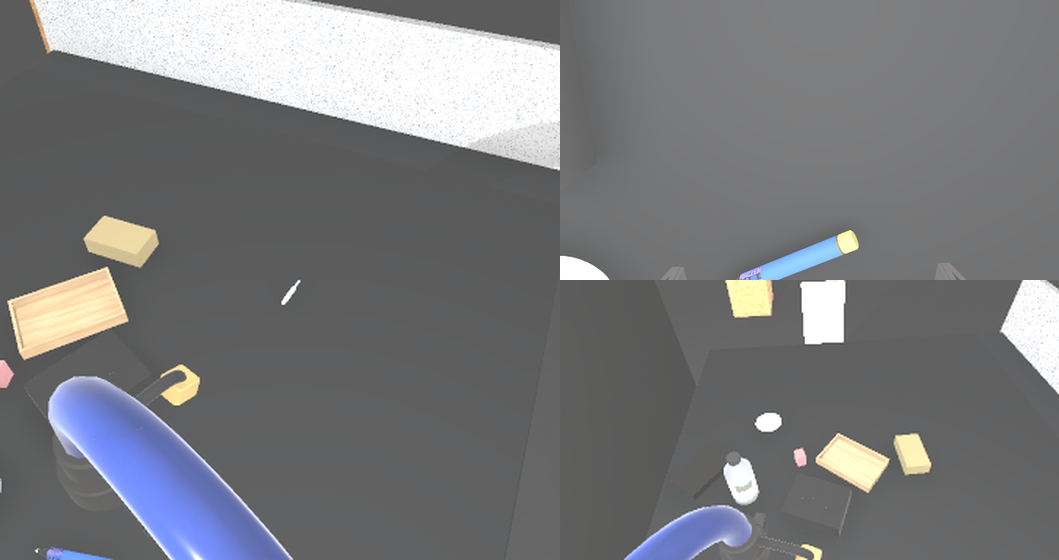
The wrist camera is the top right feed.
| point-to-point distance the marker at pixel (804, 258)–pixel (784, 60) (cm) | 12.8 |
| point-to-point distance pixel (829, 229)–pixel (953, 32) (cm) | 14.0 |
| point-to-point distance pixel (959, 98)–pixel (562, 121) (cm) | 21.0 |
